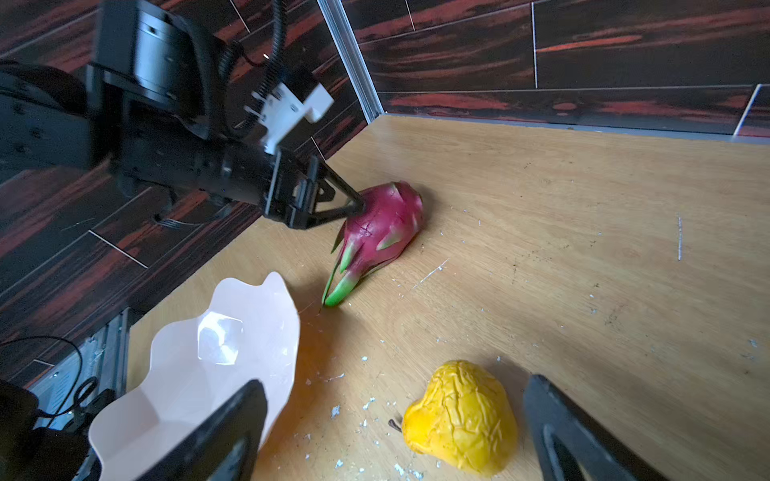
- Along whichever side is longest, how long is the magenta dragon fruit (millimetres)? Answer in a sentence.
- A ruler laid along the magenta dragon fruit would read about 177 mm.
- The magenta dragon fruit width (millimetres)? Answer in a sentence.
- The magenta dragon fruit has a width of 77 mm.
- I want the one farther from the camera, the wrinkled yellow pear or the magenta dragon fruit. Answer in a sentence.
- Between the wrinkled yellow pear and the magenta dragon fruit, the more distant from the lens is the magenta dragon fruit.
